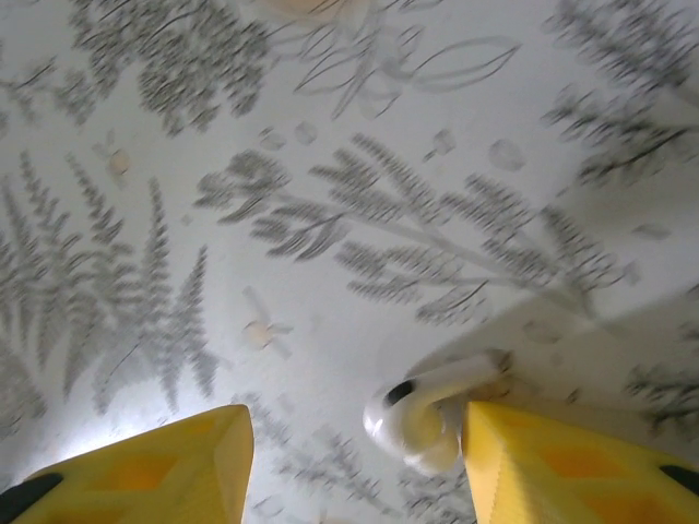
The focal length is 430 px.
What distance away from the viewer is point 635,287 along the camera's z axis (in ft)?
0.259

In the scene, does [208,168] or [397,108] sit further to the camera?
[208,168]

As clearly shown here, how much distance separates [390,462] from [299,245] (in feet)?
0.200

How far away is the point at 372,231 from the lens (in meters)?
0.101

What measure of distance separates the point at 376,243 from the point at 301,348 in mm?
37

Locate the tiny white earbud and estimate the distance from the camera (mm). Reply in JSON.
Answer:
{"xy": [421, 420], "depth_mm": 95}

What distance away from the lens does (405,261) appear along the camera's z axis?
9.9 cm

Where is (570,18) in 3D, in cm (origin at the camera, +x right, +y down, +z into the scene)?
(4.0, -4.4, 7.7)

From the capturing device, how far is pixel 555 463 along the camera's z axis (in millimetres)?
72

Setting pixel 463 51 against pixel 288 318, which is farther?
pixel 288 318

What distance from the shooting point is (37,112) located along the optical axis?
6.06 inches

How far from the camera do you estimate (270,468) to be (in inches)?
5.12

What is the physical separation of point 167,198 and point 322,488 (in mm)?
98

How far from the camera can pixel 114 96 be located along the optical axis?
134 mm

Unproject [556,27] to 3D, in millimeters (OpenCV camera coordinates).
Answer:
(38, -43, 78)

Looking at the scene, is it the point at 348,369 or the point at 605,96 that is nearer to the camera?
the point at 605,96

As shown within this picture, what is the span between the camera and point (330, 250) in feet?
0.353

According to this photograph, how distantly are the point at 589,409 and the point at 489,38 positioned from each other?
0.253 feet
